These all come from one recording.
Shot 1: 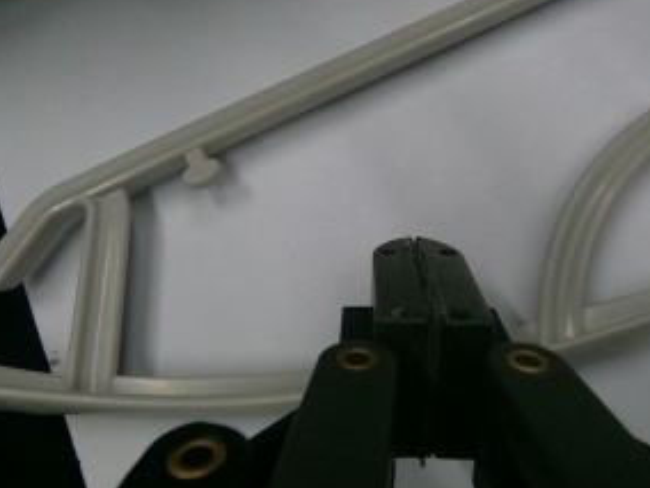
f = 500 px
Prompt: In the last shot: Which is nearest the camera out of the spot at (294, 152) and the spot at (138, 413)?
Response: The spot at (138, 413) sits closer.

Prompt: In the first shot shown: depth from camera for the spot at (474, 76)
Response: 6.0 in or so.

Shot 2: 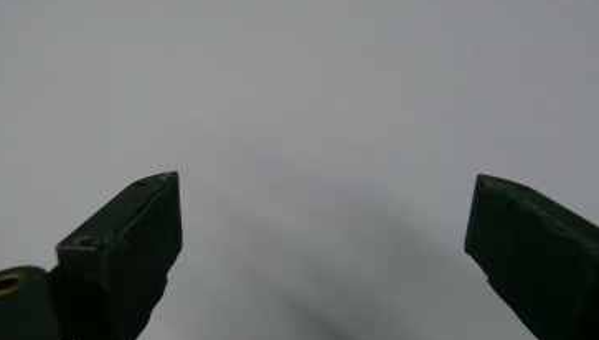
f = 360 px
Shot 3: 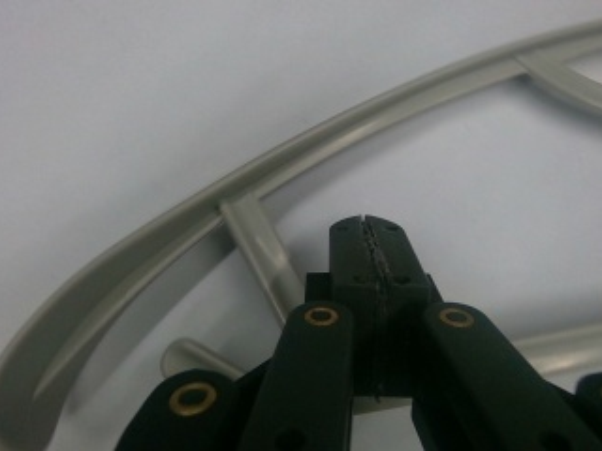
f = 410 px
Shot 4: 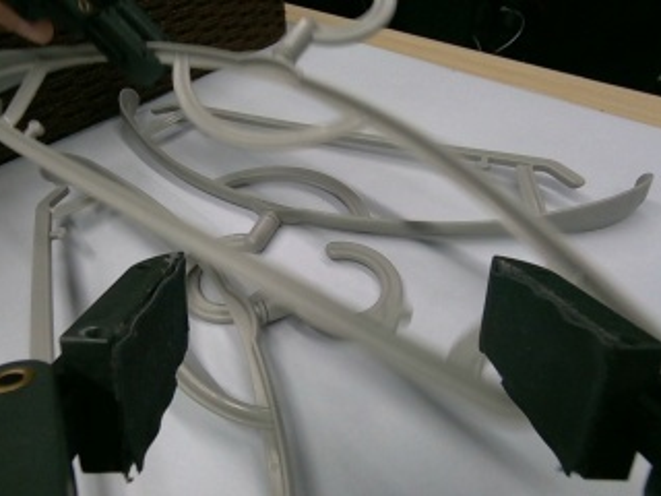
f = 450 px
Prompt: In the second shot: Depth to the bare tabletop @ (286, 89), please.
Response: Roughly 8.8 in from the viewpoint.

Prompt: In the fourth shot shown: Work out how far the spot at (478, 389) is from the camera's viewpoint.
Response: Its depth is about 7.9 in.

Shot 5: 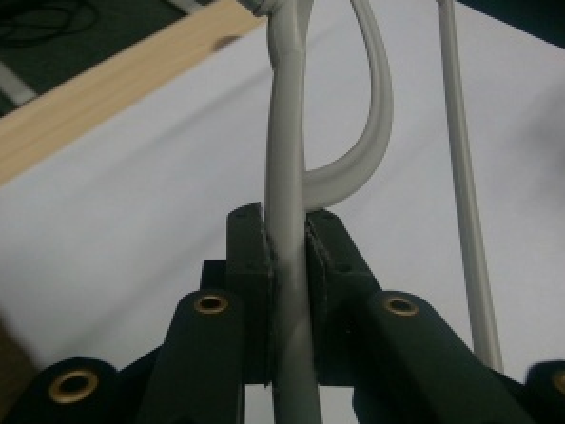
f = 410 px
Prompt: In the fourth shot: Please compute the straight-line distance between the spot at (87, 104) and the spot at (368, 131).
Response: Roughly 9.9 in in a straight line.

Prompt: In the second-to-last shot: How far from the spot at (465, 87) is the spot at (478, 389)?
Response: It's about 11.5 in.

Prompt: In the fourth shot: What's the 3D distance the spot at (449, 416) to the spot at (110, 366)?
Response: Approximately 6.7 in.

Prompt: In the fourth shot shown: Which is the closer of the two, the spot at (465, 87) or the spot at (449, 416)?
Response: It's the spot at (449, 416).

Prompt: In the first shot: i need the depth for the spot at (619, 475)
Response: The depth is 1.9 in.

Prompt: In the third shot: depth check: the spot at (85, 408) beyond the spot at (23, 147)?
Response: no

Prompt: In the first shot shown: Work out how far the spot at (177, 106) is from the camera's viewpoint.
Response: Roughly 6.6 in.

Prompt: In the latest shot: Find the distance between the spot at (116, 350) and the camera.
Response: About 10.3 in from the camera.

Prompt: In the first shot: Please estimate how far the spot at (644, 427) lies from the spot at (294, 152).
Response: Roughly 4.6 in.

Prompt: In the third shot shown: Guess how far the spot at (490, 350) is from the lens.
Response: Around 2.5 in.

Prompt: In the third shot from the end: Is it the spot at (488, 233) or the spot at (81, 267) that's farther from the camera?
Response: It's the spot at (488, 233).

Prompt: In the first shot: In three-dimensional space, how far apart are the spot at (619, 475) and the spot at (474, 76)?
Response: About 5.1 in.

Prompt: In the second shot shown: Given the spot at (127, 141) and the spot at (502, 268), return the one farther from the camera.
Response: I think the spot at (127, 141).

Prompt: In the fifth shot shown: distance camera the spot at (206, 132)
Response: Somewhere near 14.9 in.

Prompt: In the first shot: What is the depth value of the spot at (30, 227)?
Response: 5.6 in, roughly.

